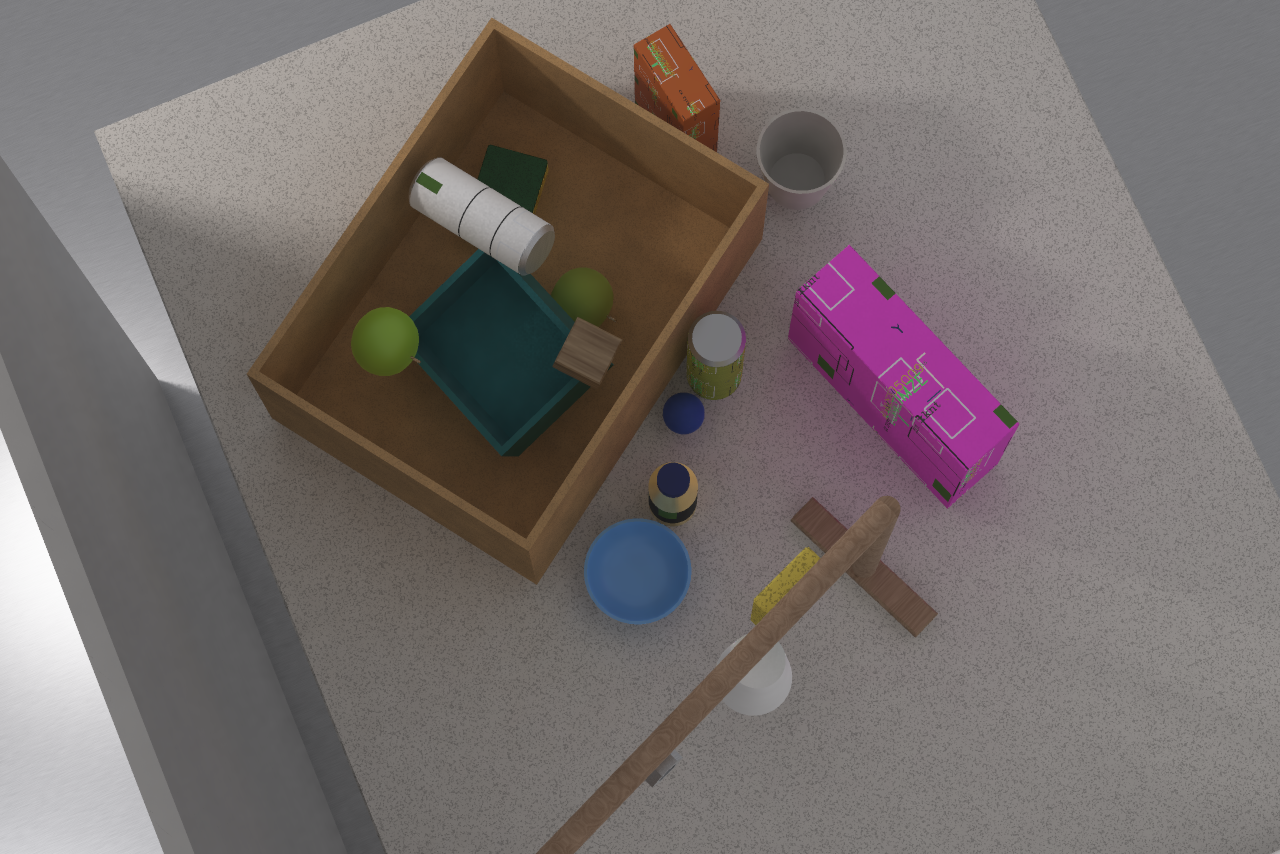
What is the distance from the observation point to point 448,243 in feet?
8.87

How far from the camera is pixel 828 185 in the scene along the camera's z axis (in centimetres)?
262.5

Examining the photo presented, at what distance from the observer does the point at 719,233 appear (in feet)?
8.88

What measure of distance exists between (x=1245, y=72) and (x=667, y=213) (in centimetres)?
126.0

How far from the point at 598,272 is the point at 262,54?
118.3 centimetres

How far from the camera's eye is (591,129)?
268.2cm

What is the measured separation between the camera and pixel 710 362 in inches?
100.08

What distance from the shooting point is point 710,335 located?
2547 millimetres

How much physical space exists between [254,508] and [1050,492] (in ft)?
2.46

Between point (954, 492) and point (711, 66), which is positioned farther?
point (711, 66)

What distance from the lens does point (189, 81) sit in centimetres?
368.2

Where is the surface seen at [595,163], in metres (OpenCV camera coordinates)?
(-0.043, -0.255, 2.722)

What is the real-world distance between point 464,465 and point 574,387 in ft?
0.50

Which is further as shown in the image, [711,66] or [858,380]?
[711,66]

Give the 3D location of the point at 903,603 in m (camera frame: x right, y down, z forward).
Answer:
(0.245, 0.164, 2.613)

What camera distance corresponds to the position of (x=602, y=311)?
2.64 metres
